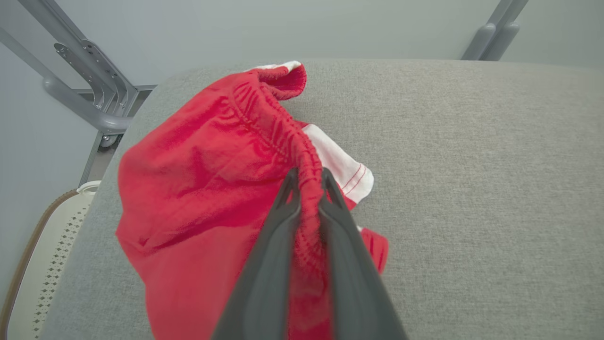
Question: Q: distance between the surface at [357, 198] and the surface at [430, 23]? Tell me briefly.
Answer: It's about 52.2 centimeters.

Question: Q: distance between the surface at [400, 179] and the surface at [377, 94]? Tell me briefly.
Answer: It's about 9.6 centimeters.

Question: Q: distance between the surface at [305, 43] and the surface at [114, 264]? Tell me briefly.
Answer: It's about 52.9 centimeters.

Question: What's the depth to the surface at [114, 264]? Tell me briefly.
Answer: Close to 17.1 centimeters.

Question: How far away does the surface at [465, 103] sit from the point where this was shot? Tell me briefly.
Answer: Depth: 22.4 centimeters.

